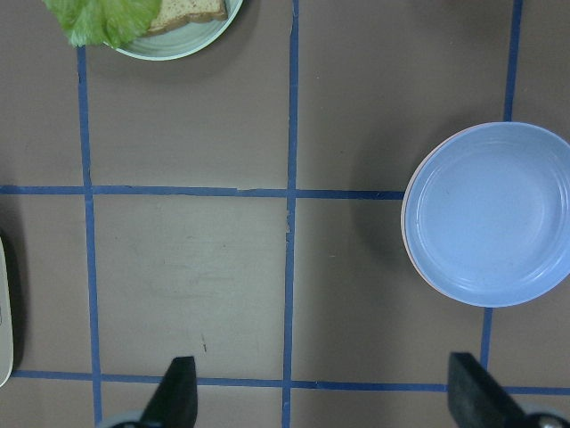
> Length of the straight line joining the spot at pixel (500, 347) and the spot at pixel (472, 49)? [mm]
Approx. 352 millimetres.
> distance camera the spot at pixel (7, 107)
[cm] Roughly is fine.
Approx. 48 centimetres.
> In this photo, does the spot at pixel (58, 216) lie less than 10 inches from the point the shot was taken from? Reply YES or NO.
NO.
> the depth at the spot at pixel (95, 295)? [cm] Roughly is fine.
Approx. 51 centimetres.
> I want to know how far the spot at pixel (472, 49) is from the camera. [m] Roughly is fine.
Approx. 0.46 metres.
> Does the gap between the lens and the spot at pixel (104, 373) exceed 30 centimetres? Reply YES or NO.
YES.
